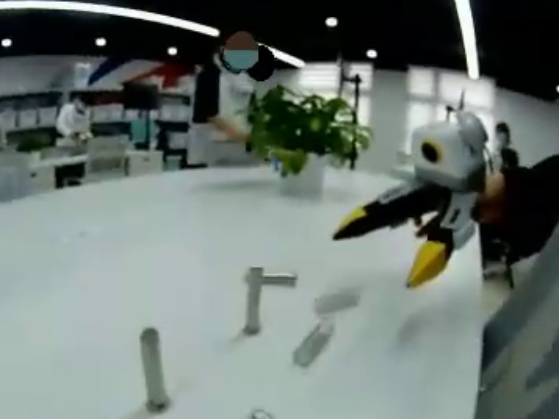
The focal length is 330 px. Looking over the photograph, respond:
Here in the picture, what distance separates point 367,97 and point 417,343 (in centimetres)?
483.3

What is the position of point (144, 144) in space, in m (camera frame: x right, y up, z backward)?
(-1.599, 0.846, -3.763)

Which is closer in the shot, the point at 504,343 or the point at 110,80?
the point at 504,343

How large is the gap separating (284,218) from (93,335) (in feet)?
1.661

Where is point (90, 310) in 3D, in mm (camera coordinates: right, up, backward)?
(-189, -94, -280)

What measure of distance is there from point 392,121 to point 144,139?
10.807 feet

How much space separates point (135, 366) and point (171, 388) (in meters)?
0.038

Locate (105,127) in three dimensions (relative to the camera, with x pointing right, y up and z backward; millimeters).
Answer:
(-2153, 1147, -3743)

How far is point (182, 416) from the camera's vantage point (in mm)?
171

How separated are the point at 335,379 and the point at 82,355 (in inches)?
8.04

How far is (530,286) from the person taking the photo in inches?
10.70

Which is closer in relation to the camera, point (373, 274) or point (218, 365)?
point (218, 365)

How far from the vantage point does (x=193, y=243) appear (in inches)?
19.83

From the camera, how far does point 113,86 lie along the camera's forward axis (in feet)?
13.483

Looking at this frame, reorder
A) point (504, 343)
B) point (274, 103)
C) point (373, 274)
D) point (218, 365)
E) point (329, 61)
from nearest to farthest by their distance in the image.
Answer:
point (218, 365)
point (504, 343)
point (373, 274)
point (274, 103)
point (329, 61)

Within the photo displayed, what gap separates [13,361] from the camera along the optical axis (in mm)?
183

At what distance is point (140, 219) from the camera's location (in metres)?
0.624

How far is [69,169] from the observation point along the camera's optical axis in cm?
256.2

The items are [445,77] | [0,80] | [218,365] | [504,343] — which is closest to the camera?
[218,365]

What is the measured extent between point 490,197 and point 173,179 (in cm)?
111.5

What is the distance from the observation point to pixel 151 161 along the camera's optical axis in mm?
3234

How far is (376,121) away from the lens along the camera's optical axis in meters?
4.558

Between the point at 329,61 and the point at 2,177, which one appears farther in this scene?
the point at 329,61
